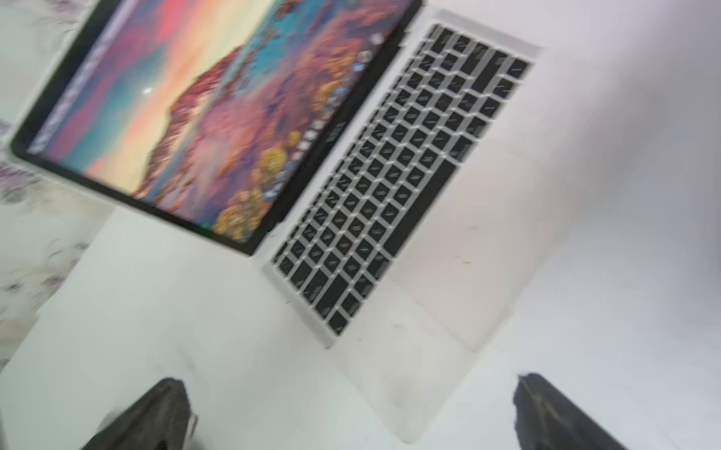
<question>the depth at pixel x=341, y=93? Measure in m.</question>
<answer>0.323 meters.</answer>
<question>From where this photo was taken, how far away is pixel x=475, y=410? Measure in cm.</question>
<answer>26.7 centimeters.</answer>
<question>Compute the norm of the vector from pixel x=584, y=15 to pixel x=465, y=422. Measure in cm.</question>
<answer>32.0 centimeters.</answer>
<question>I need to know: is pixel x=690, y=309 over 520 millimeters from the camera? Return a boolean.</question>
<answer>False</answer>
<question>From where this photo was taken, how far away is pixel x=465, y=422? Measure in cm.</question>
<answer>26.8 centimeters.</answer>
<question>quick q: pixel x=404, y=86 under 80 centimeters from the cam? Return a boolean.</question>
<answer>True</answer>
